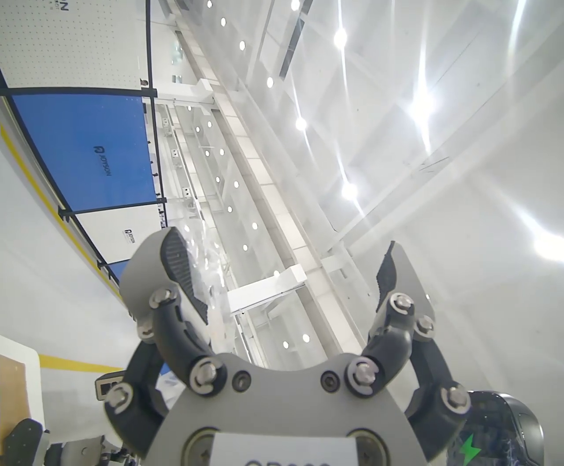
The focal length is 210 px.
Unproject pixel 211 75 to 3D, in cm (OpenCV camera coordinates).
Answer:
(-433.8, -876.7, 1137.1)

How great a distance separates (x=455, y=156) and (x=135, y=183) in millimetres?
7126

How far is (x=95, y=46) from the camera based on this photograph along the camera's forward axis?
133.6 cm

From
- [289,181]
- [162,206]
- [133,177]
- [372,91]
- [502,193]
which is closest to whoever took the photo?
[133,177]

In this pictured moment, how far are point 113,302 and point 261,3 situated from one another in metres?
12.696

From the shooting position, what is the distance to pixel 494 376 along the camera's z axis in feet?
17.595

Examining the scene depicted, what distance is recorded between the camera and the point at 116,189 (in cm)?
233.1

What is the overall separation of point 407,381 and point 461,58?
372.66 inches

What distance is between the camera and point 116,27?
1.307 meters

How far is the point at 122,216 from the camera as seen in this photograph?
267.4cm

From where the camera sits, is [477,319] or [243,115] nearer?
[477,319]

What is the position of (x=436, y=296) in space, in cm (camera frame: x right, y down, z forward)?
(452.9, 196.7, 631.6)

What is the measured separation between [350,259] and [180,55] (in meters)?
14.013

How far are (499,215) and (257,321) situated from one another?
10.864 m

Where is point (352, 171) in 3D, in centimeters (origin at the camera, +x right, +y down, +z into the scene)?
(236.1, -225.8, 780.0)

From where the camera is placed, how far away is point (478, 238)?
5314 millimetres

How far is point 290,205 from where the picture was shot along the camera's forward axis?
995.6 centimetres

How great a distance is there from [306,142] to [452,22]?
5.729 metres

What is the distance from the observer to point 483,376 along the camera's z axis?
5597mm

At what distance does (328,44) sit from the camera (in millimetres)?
7294

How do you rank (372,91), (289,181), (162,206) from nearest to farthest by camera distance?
(162,206), (372,91), (289,181)

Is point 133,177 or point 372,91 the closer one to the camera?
point 133,177

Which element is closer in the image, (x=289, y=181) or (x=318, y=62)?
(x=318, y=62)
